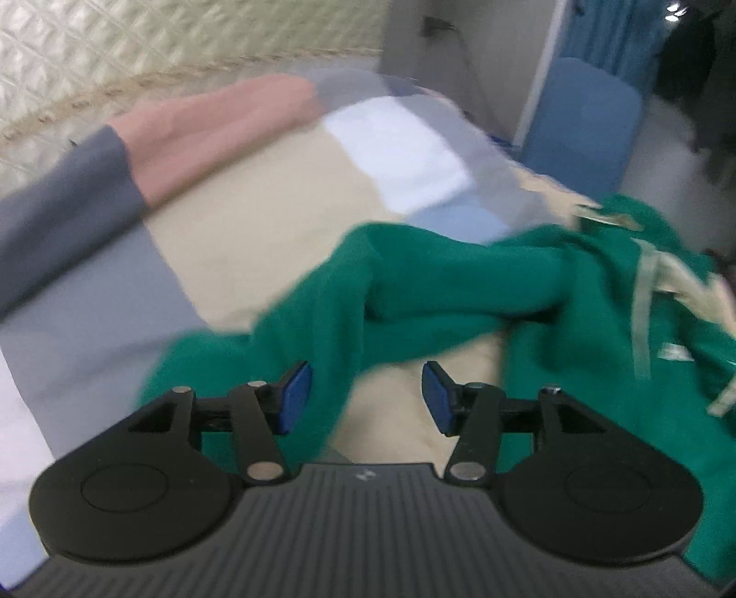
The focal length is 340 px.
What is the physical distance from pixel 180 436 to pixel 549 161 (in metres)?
1.33

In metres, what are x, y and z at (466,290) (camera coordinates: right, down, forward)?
(0.087, 0.001, 0.307)

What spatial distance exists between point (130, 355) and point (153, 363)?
0.02 m

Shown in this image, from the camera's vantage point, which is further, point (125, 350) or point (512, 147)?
point (512, 147)

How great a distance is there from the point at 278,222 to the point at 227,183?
0.249 ft

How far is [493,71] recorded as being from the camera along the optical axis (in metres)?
1.02

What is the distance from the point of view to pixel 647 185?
5.488ft

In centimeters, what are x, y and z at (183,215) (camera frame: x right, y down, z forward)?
(-18.5, -7.4, 30.8)

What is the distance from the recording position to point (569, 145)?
1.03 meters

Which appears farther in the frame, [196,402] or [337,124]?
[337,124]

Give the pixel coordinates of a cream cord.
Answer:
[644,295]

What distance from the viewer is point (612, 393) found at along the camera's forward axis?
0.892 feet

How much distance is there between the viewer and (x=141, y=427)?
0.07m

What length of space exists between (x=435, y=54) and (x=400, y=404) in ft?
4.25

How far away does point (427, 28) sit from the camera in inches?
40.31

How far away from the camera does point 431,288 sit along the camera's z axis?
11.66 inches

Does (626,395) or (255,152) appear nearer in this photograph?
(626,395)

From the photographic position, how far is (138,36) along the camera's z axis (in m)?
0.37
